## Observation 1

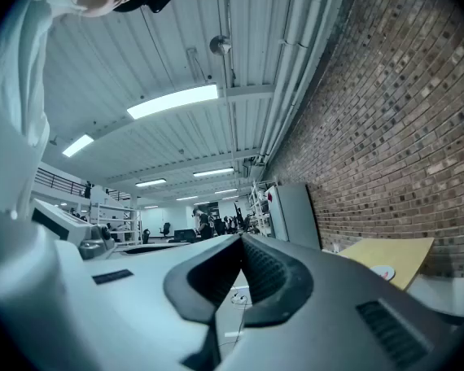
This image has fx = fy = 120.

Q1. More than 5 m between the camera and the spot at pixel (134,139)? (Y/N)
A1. N

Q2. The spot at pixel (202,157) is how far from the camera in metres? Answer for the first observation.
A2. About 3.35 m.

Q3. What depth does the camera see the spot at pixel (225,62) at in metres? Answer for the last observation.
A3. About 1.08 m from the camera.

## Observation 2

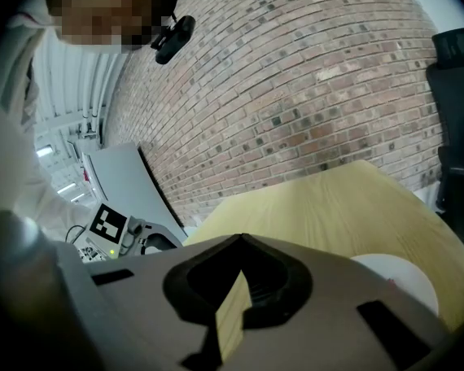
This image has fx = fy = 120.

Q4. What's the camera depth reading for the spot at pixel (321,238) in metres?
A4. The depth is 0.18 m.

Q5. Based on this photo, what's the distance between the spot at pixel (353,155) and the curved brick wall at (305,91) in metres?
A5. Looks like 0.38 m.

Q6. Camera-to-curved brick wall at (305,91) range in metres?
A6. Maybe 0.40 m.

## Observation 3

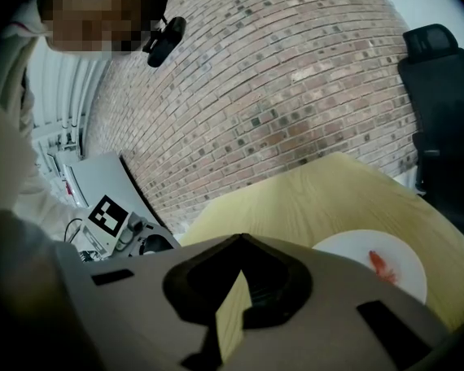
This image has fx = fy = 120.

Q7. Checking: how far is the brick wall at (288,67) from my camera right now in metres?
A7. Close to 0.39 m.

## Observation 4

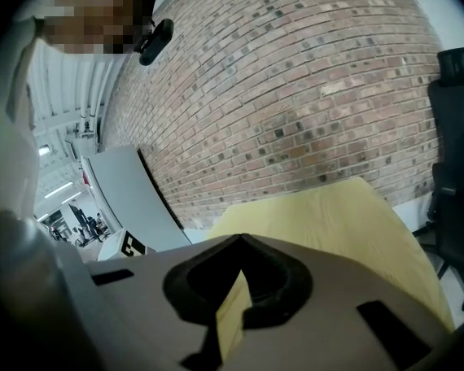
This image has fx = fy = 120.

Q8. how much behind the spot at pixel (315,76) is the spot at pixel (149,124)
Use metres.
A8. 0.59 m more distance.

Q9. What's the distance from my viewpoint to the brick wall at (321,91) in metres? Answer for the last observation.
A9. It's roughly 0.37 m from the lens.

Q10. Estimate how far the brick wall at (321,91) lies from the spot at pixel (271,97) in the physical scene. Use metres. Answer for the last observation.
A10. It comes to 0.24 m.

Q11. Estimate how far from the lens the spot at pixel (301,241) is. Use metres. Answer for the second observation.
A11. It's about 0.20 m away.

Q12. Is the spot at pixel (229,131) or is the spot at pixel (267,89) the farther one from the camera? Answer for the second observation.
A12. The more distant is the spot at pixel (229,131).

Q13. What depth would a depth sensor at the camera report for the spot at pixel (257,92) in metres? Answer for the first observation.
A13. The depth is 1.42 m.

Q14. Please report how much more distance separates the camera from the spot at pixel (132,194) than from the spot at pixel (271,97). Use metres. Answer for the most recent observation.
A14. 0.57 m more distance.

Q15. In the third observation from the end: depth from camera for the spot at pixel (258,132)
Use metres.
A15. Roughly 0.59 m.

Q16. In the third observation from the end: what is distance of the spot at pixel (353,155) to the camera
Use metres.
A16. About 0.42 m.

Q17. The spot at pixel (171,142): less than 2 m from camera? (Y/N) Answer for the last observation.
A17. Y

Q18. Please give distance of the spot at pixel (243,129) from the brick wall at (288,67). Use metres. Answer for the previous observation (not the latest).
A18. About 0.39 m apart.

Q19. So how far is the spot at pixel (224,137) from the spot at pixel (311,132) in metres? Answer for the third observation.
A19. My estimate is 0.47 m.

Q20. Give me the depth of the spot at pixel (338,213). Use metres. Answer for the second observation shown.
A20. Looks like 0.20 m.

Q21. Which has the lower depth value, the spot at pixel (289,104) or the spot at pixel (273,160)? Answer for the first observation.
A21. It looks like the spot at pixel (289,104) is nearer.

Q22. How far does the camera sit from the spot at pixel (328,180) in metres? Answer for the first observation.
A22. Roughly 1.29 m.

